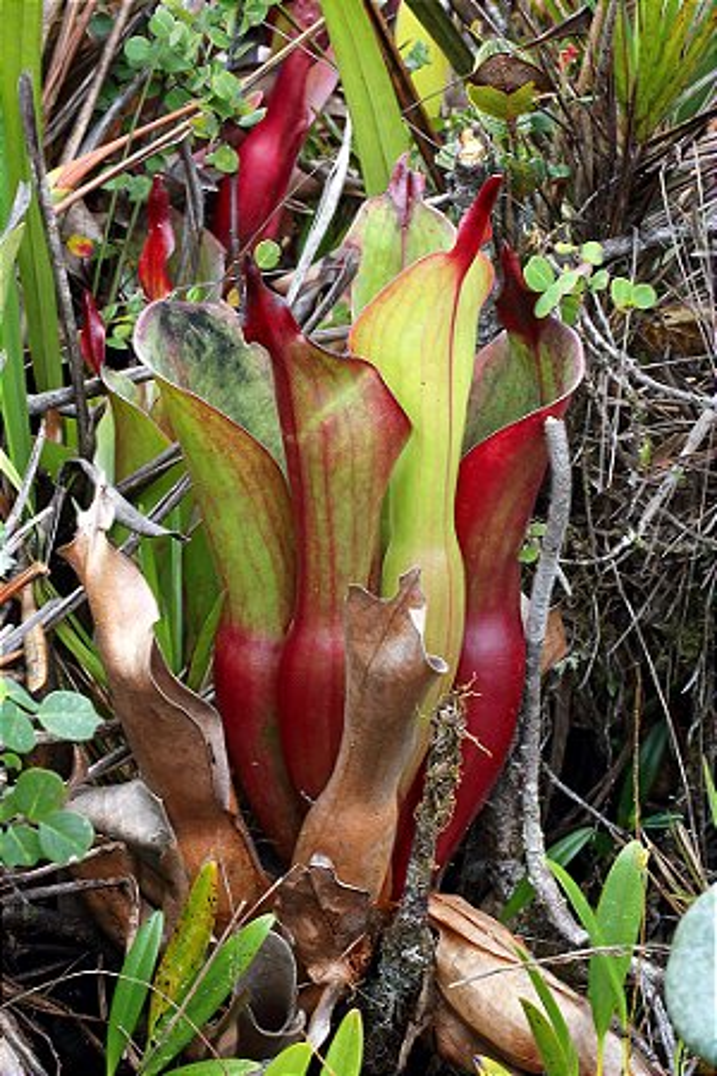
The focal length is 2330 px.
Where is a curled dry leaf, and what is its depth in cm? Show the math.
Location: (163, 716)
Opposite edges: (82, 515), (244, 902)
Span in pixels = √((244 - 82)² + (902 - 515)²) = 420 px
Real span ≈ 13.8 cm
Depth = focal length · real span / span in pixels = 2330 · 13.8 / 420 = 76.6 cm
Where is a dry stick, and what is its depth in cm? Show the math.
Location: (531, 682)
Opposite edges: (550, 419), (550, 921)
Span in pixels = 921 - 419 = 502 px
Real span ≈ 17.3 cm
Depth = focal length · real span / span in pixels = 2330 · 17.3 / 502 = 80.3 cm
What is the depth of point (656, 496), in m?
0.911
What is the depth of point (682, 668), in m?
0.967
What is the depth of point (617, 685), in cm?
96.2
